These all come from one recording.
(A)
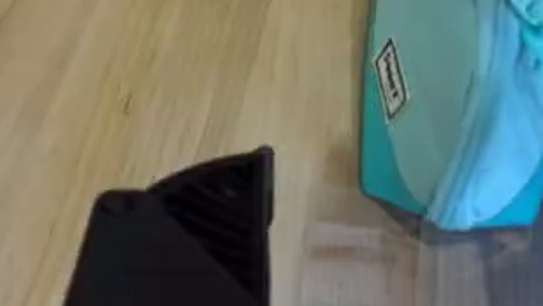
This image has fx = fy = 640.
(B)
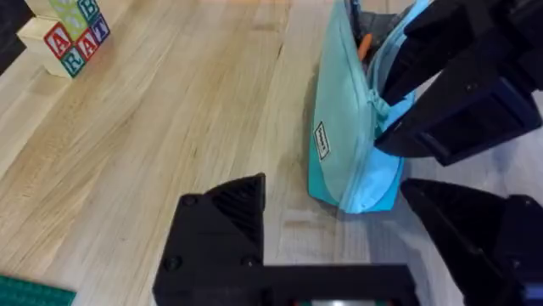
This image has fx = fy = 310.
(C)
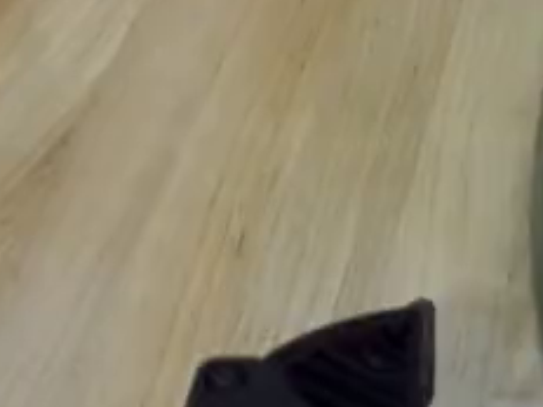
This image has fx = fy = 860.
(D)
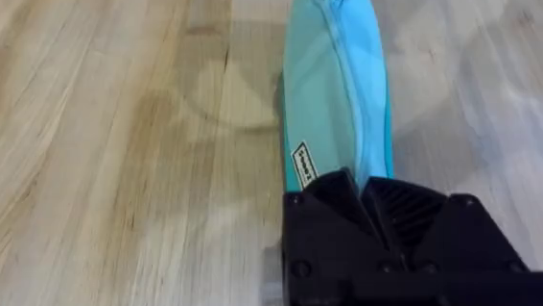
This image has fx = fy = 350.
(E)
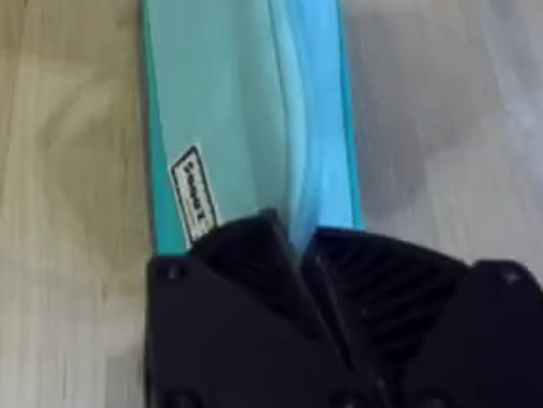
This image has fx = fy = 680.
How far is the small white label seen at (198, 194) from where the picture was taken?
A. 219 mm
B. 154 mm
A
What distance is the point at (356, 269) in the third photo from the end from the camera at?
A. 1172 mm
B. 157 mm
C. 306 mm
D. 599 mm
C
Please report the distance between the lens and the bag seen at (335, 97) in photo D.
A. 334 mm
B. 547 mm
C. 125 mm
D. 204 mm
D
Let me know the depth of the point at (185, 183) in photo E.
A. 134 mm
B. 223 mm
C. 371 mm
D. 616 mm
B
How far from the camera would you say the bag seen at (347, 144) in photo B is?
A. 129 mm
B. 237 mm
B
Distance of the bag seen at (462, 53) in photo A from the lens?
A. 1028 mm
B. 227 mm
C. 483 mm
B
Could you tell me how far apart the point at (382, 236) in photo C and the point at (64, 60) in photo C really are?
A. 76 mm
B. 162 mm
B
